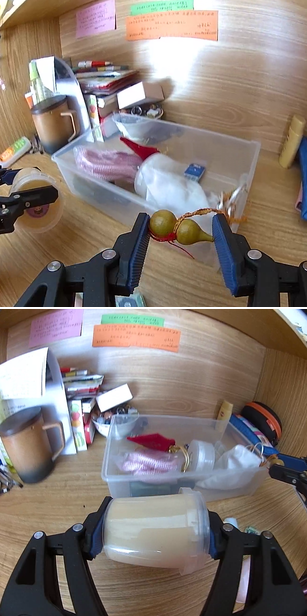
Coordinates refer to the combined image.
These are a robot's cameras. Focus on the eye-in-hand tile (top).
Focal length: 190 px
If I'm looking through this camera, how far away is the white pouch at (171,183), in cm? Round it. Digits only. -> 16
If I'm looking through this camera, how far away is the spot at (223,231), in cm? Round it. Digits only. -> 8
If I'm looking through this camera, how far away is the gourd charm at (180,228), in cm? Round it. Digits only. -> 10
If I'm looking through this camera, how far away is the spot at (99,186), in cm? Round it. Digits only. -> 20
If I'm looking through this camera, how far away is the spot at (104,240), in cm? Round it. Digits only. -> 21
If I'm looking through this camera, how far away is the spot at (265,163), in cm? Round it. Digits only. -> 31
